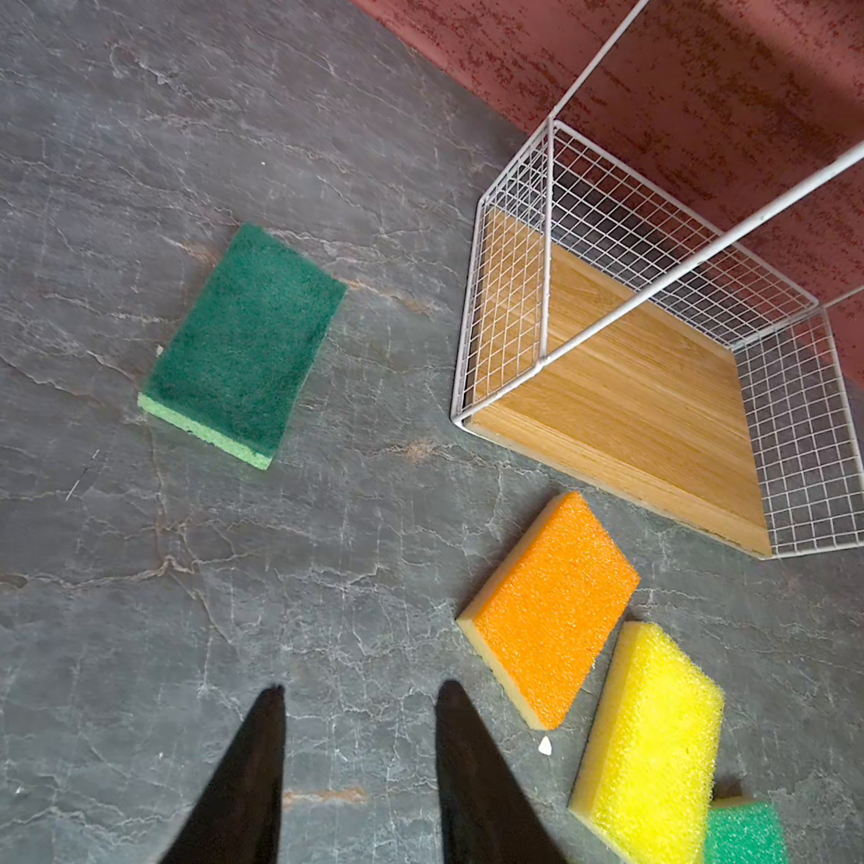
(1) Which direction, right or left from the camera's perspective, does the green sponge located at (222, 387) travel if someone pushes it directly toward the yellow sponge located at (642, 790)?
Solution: Right
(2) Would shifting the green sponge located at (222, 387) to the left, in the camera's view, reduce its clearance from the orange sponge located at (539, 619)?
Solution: No
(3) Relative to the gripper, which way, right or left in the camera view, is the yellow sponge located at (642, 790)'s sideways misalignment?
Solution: Right
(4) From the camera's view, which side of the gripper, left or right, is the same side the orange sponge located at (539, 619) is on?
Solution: Right
